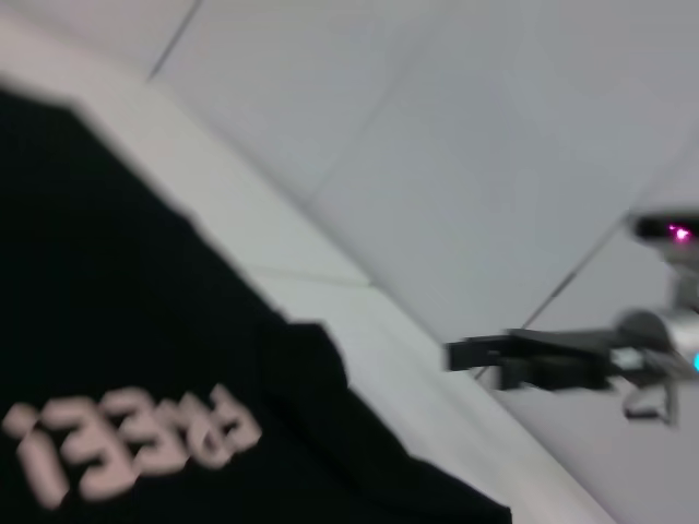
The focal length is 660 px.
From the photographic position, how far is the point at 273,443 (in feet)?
1.392

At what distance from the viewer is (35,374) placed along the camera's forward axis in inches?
13.17

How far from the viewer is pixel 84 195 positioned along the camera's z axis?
547mm

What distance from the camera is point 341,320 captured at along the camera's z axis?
71.9cm

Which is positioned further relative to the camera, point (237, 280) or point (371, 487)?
point (237, 280)

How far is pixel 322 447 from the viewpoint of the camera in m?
0.460

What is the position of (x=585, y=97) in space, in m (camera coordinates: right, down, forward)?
(0.298, -0.205, 0.820)

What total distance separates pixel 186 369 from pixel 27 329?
0.334 ft

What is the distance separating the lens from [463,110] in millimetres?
888

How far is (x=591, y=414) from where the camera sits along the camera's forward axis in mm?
817

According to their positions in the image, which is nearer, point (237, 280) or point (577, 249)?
point (237, 280)

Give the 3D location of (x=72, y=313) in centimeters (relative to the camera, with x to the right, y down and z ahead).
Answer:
(-16.0, 2.9, 39.9)

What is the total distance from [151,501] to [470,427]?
0.463 metres

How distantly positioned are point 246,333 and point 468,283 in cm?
43.4

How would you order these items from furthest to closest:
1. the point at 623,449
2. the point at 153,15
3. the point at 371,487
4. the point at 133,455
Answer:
the point at 153,15, the point at 623,449, the point at 371,487, the point at 133,455

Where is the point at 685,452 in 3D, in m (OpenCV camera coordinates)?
(0.394, 0.216, 0.772)

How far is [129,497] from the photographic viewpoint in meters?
0.309

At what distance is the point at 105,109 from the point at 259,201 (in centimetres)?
22.1

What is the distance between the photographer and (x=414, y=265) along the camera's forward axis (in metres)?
0.920

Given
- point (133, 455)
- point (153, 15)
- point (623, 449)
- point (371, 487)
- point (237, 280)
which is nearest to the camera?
point (133, 455)

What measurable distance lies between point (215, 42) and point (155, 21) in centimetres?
9.4

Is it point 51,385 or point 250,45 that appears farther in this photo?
point 250,45

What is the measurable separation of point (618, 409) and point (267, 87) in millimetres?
668
